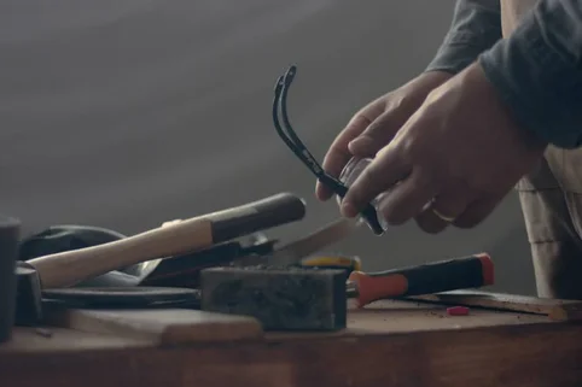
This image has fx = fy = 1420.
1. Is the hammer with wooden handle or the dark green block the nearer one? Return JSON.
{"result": "dark green block"}
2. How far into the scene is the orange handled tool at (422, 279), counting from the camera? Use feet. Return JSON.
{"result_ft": 4.4}
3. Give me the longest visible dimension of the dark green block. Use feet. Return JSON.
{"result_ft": 0.4}
